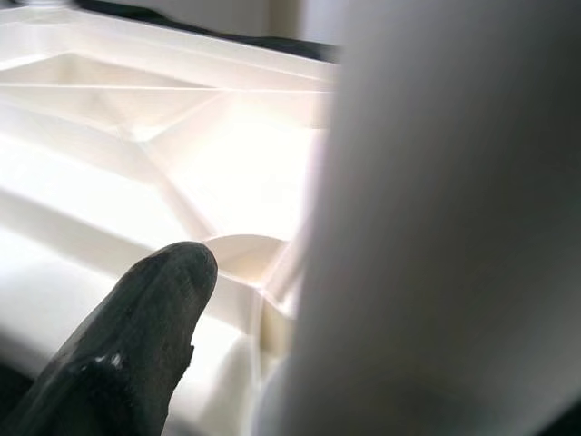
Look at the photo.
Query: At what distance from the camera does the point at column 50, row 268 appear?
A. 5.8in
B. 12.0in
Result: A
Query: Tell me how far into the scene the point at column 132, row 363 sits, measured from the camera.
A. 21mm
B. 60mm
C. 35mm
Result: B
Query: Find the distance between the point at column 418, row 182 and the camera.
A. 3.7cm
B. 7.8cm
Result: B
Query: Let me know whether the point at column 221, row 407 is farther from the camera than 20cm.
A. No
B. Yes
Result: A
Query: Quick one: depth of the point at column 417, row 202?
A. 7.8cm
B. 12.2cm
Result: A
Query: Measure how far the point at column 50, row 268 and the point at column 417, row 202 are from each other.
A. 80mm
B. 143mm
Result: B
